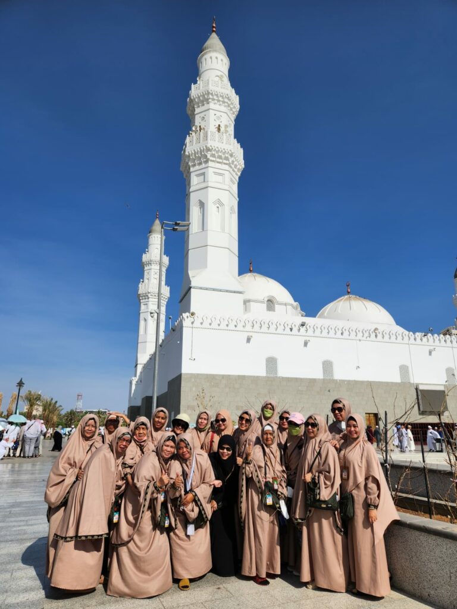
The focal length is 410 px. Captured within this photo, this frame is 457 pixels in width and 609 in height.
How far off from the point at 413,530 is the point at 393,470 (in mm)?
3462

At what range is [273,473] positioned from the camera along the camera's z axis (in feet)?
12.5

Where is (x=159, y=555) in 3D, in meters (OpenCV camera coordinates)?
(-0.57, 2.07, 3.38)

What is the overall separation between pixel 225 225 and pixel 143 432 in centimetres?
1475

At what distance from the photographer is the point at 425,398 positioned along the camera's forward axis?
57.5 ft

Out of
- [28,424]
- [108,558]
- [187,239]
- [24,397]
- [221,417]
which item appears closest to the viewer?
[108,558]

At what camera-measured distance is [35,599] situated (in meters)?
3.17

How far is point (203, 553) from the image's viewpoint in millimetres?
3586

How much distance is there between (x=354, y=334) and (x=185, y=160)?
11.0 meters

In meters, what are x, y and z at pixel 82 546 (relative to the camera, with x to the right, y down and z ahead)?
(-1.17, 1.94, 3.28)

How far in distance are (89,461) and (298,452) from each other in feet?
6.57

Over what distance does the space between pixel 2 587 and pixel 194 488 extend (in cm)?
176

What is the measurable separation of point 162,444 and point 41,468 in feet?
30.9

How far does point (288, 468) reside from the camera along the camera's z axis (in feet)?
13.6

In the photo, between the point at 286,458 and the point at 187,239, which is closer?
the point at 286,458

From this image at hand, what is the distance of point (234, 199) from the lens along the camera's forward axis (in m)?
19.0

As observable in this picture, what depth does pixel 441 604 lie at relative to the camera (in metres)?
3.06

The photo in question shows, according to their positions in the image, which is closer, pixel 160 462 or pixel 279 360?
pixel 160 462

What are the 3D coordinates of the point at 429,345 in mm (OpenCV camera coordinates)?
(9102, 1874, 18562)

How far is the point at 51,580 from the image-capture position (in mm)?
3186

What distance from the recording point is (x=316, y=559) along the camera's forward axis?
3.46m

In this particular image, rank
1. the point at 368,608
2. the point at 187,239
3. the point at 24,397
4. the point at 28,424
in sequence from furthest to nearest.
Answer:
the point at 24,397
the point at 187,239
the point at 28,424
the point at 368,608

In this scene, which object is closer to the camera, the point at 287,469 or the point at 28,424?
the point at 287,469
